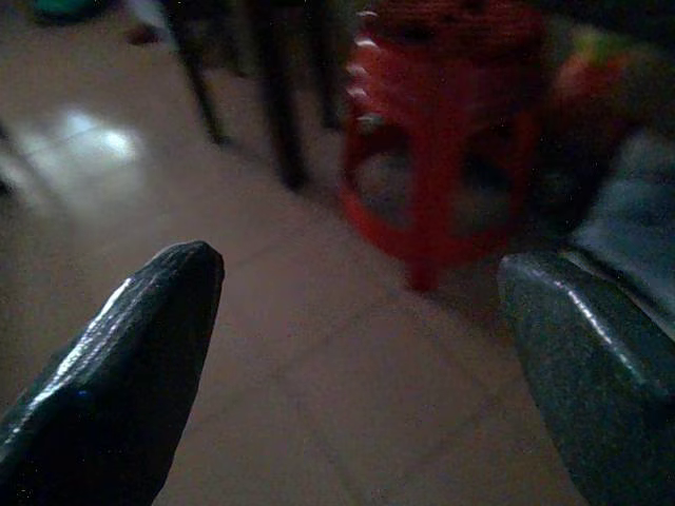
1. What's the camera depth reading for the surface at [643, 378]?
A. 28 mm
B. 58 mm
B. 58 mm
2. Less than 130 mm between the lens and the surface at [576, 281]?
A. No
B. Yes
B. Yes
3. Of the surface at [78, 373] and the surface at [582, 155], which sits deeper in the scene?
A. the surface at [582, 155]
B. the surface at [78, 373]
A. the surface at [582, 155]
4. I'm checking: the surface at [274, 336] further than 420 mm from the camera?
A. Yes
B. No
A. Yes
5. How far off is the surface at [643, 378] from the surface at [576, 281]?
22 mm.
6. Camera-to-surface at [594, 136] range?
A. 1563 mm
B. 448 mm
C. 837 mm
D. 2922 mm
C. 837 mm
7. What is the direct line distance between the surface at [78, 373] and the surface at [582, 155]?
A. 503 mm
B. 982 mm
B. 982 mm
